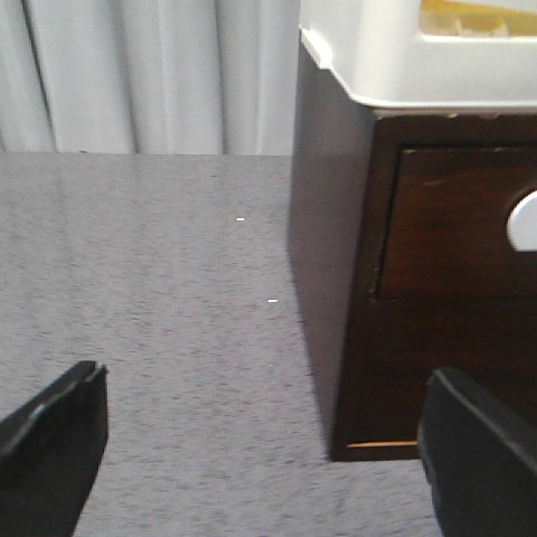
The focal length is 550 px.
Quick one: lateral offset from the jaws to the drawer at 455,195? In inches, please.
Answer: right: 3.4 inches
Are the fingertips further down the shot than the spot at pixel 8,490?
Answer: no
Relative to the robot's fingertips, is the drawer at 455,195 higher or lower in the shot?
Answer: higher
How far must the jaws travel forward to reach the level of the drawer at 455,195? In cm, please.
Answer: 14.2 centimeters
